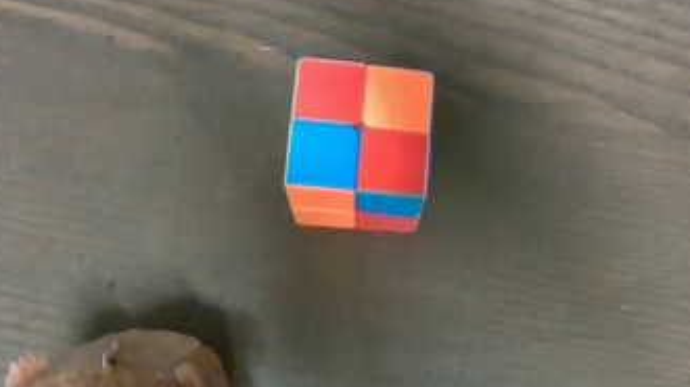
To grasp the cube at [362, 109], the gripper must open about 2 inches.
